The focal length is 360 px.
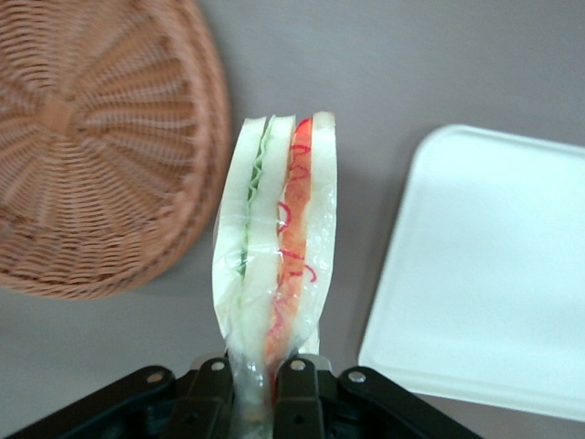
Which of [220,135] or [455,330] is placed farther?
[455,330]

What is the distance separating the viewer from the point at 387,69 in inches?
11.08

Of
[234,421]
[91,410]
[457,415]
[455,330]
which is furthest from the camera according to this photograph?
[457,415]

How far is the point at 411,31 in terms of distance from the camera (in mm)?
272

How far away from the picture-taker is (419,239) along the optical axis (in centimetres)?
32.4

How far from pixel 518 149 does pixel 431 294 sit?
0.490 feet

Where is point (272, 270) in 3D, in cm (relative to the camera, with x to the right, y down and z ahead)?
(-0.8, 1.7, 13.3)

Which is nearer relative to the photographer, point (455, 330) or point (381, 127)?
point (381, 127)

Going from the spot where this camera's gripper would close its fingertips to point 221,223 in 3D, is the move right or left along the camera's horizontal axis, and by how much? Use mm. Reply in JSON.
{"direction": "left", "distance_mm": 18}

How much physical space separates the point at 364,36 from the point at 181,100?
0.498ft

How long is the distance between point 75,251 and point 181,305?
0.109 metres

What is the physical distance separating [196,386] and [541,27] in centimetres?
33.5

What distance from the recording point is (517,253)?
0.325 meters

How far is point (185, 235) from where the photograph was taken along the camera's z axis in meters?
0.272

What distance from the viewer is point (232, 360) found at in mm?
119

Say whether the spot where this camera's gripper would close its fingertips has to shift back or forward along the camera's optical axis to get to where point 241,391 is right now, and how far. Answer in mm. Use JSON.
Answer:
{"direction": "back", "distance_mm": 45}

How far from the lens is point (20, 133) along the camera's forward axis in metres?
0.295

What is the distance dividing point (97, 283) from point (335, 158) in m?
0.236

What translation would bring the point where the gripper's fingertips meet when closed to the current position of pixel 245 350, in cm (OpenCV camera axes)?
(-0.5, -0.8, -4.0)

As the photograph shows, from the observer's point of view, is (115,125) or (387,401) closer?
(387,401)

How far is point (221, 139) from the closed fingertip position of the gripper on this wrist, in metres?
0.144

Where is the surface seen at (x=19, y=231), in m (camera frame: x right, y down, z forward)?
(-0.247, 0.007, 0.316)

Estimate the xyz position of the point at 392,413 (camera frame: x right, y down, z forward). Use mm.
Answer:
(26, 50, 92)

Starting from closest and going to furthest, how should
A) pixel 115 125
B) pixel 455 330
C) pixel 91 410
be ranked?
pixel 91 410 < pixel 115 125 < pixel 455 330

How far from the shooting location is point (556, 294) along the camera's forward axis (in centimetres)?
33.5

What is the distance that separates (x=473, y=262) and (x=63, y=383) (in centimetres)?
45.5

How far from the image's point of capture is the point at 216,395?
10.0cm
